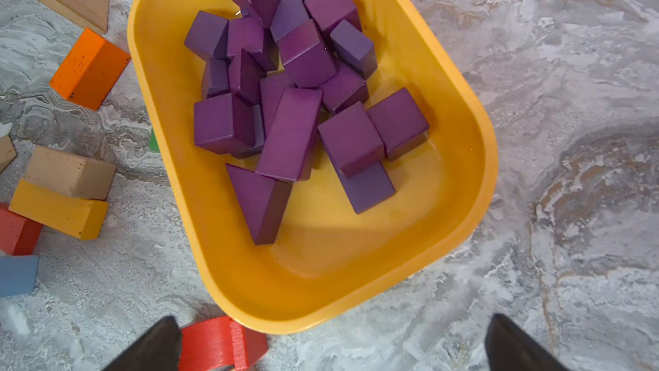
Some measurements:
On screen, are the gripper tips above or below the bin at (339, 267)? below
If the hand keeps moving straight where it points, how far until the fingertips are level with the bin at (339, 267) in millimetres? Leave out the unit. 92
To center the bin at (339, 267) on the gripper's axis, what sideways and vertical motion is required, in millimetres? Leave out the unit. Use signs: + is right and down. 7, 67
